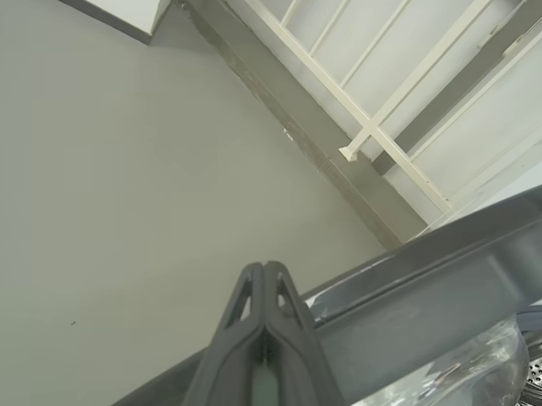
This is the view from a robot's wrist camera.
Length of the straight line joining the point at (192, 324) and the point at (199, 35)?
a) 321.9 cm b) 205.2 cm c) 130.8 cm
c) 130.8 cm
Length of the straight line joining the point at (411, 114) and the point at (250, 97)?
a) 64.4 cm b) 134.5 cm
a) 64.4 cm
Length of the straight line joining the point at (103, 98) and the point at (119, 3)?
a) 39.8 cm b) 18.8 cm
a) 39.8 cm
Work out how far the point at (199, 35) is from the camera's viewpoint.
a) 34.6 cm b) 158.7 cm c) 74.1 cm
b) 158.7 cm
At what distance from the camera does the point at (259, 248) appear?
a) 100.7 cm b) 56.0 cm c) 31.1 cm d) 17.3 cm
a) 100.7 cm
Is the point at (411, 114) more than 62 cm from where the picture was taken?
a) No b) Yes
b) Yes
